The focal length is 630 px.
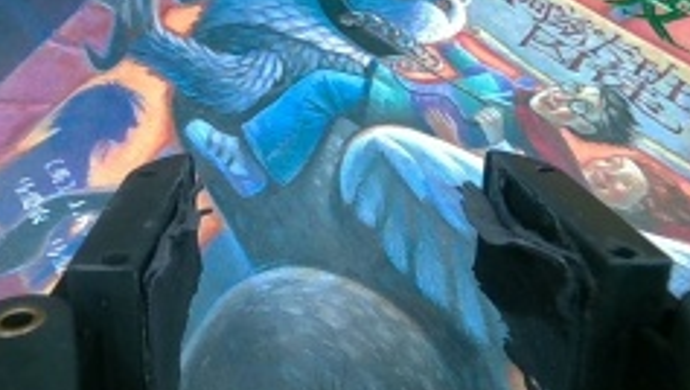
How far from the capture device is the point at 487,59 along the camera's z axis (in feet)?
0.513

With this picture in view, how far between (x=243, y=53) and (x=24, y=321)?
95 millimetres

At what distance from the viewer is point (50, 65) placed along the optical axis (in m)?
0.136

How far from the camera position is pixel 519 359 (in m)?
0.109

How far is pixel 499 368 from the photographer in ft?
0.373

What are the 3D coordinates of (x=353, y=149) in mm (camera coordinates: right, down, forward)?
(2, -10, 136)

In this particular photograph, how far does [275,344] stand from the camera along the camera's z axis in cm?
11.0

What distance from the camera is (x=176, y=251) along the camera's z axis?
7.9 cm

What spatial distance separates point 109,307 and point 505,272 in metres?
0.053

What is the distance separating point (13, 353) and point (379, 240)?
0.077 metres

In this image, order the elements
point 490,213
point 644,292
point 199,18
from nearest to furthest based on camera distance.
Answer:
point 644,292 → point 490,213 → point 199,18

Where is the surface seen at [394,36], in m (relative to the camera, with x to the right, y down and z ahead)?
(0.012, -0.040, 0.157)

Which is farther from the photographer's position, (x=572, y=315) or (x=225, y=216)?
(x=225, y=216)

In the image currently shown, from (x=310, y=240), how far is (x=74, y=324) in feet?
0.205

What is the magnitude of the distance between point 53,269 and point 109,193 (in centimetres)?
1.8

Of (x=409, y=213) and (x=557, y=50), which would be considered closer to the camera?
(x=409, y=213)

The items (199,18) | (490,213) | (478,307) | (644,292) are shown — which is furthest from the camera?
(199,18)

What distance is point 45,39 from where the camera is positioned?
5.50 inches

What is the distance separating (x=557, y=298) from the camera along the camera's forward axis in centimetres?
8.1

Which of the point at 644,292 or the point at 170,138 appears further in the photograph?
the point at 170,138

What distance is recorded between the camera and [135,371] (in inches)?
2.71

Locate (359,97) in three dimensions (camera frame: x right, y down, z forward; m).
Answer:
(0.003, -0.022, 0.144)
